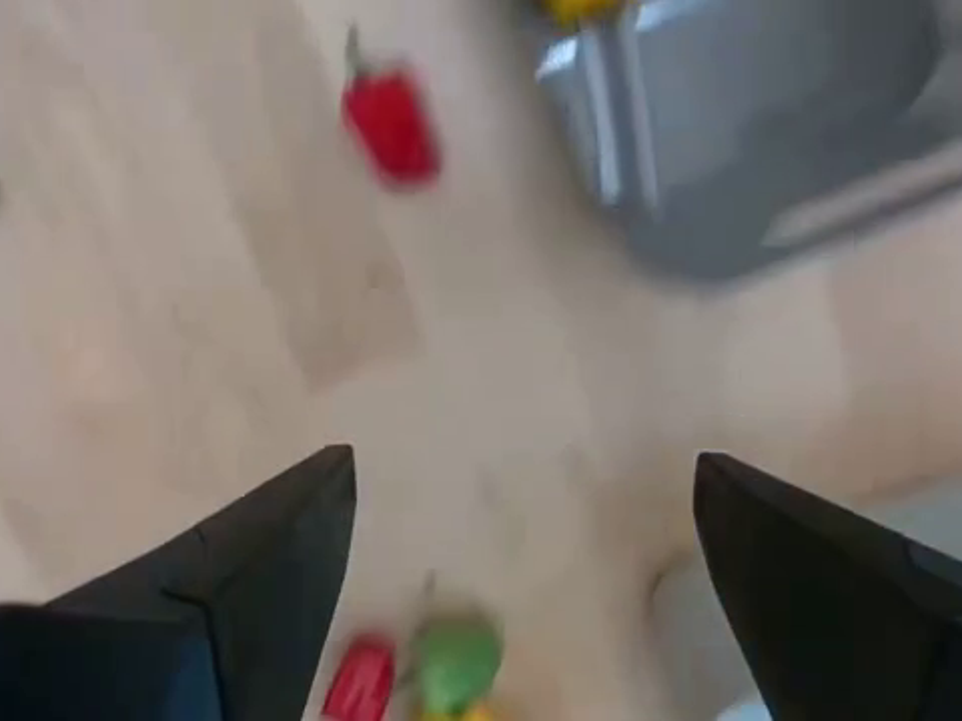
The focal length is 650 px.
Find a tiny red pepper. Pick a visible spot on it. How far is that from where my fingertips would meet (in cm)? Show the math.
Where the fingertips would meet: at (535, 476), depth ~ 10.9 cm
Tiny red pepper: at (385, 117), depth ~ 19.0 cm
Forward = object depth - fingertip depth = 19.0 - 10.9 = 8.1 cm
Right of the fingertips ~ -3.6 cm
Down from the fingertips ~ -9.1 cm
Distance = sqrt(forward**2 + right**2 + down**2) = sqrt(8.1**2 + (-3.6)**2 + (-9.1)**2) = 12.7 cm
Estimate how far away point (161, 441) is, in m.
0.248
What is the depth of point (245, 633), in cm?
6.5
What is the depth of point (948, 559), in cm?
7.1
